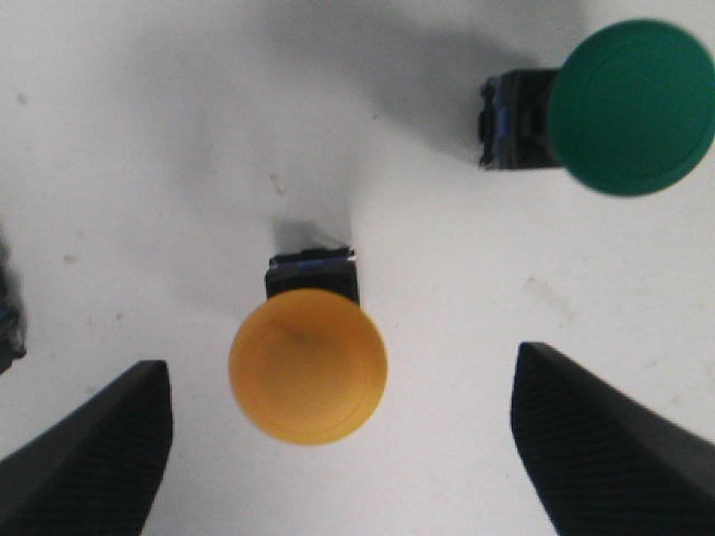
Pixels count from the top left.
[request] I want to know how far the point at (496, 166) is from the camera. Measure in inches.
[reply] ~7.0 inches
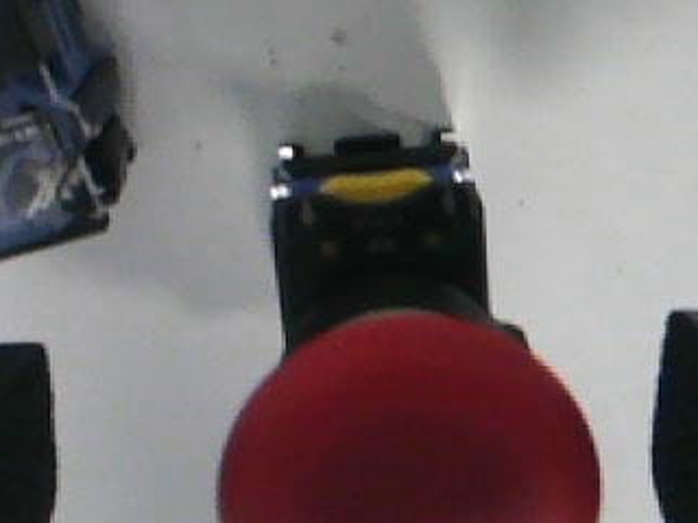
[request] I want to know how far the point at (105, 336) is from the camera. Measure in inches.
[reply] ~7.3 inches
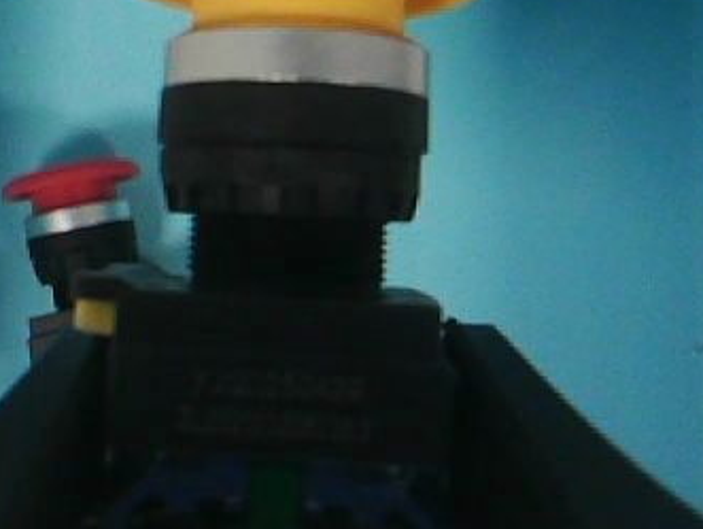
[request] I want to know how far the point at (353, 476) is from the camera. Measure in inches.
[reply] ~4.0 inches
